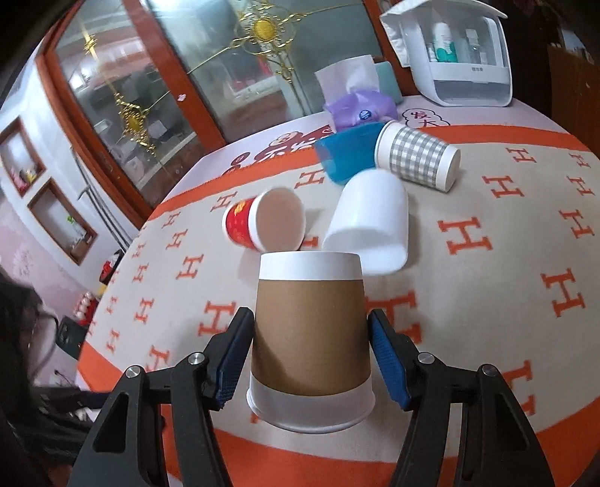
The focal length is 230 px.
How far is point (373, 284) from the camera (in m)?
0.19
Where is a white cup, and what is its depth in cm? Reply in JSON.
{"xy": [370, 220], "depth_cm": 16.1}
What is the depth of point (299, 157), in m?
0.41
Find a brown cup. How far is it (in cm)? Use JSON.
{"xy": [311, 341], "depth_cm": 8.9}
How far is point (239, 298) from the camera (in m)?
0.24
